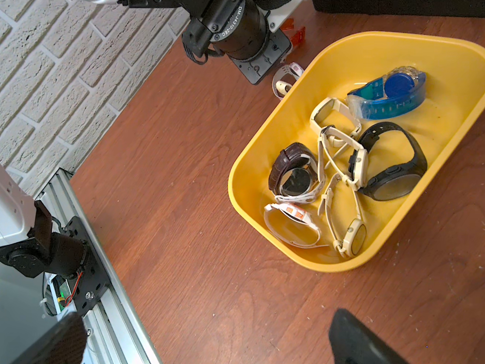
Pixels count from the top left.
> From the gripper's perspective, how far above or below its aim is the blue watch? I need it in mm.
In the gripper's frame, the blue watch sits relative to its pointing line, up or down, at 50 mm up.
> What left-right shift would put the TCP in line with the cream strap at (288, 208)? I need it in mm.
Centering the tool tip on the cream strap at (288, 208) calls for a sideways translation of 83 mm right.
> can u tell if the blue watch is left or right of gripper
Measured against the claw, the blue watch lies right.
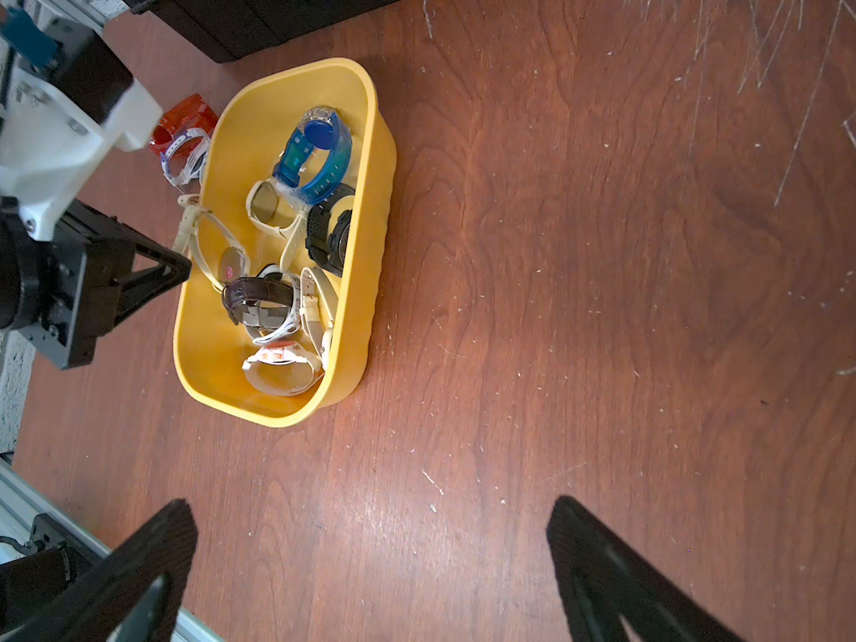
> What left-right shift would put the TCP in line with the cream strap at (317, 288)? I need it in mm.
Centering the tool tip on the cream strap at (317, 288) calls for a sideways translation of 53 mm left.
